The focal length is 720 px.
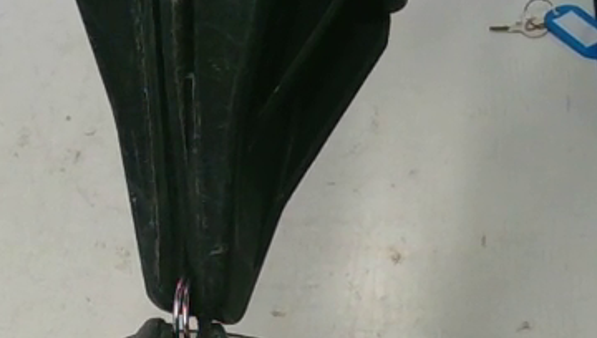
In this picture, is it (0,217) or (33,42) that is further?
(33,42)

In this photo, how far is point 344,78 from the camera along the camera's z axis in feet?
0.544

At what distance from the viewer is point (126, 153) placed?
135 mm

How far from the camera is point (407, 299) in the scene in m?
0.352

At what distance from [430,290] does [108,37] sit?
0.257 meters

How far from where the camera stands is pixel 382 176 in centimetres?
40.4

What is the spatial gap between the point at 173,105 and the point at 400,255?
257 millimetres

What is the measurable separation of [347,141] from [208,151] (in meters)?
0.301

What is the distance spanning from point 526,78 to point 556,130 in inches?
1.67

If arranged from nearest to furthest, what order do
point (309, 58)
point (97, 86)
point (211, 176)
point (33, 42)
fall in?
point (211, 176)
point (309, 58)
point (97, 86)
point (33, 42)

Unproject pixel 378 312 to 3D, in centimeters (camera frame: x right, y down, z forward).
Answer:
(3.8, 7.0, 35.0)

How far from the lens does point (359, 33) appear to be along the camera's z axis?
0.539 feet

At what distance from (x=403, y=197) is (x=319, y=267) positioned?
2.33 inches

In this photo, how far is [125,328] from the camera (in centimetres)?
37.6

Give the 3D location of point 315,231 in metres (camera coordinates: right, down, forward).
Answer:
(0.009, 0.034, 0.390)

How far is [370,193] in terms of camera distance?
39.8 cm

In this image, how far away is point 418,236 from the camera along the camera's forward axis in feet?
1.226

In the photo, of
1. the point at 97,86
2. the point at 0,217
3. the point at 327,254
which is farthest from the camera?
the point at 97,86

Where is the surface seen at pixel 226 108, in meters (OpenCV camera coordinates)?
(-0.013, -0.010, 0.126)

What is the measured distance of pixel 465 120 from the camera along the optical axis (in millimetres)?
416

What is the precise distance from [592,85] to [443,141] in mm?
83

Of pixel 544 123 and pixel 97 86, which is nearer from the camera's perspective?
pixel 544 123
